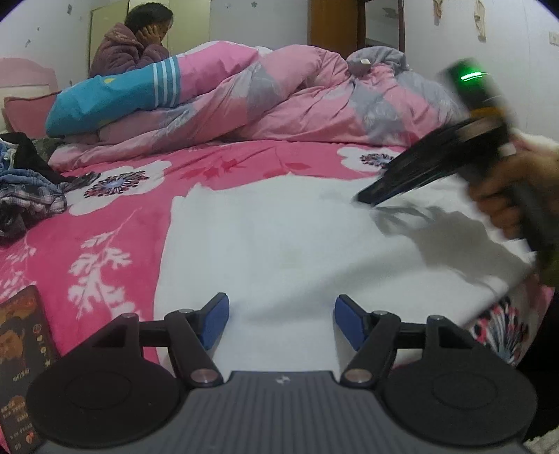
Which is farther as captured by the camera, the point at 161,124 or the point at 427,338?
the point at 161,124

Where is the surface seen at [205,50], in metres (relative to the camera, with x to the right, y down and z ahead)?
(-0.230, -0.578, 0.617)

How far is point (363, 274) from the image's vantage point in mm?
177

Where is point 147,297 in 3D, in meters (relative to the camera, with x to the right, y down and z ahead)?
(-0.096, 0.042, 0.166)

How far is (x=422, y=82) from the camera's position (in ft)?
2.486

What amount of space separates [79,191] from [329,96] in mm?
754

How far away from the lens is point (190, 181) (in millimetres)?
414

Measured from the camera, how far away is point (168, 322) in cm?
8.9

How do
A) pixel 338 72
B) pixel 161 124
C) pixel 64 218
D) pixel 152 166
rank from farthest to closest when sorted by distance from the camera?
pixel 338 72
pixel 161 124
pixel 152 166
pixel 64 218

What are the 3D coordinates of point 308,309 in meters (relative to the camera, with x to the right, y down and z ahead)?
(0.017, 0.042, 0.152)

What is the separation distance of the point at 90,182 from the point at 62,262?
0.319 m

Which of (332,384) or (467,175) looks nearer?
(332,384)

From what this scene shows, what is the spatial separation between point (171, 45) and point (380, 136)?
1881mm

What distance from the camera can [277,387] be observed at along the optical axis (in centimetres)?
5.6

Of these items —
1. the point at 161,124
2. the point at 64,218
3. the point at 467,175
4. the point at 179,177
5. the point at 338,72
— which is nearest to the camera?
the point at 467,175

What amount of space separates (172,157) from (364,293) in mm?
539

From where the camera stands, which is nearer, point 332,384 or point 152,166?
point 332,384

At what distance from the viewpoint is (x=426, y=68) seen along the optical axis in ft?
4.824

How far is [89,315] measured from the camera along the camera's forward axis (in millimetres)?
144

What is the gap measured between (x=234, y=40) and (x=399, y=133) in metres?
2.009

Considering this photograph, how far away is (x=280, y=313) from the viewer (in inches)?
5.82

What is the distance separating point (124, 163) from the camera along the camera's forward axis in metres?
0.521

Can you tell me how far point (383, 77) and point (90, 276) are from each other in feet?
3.318
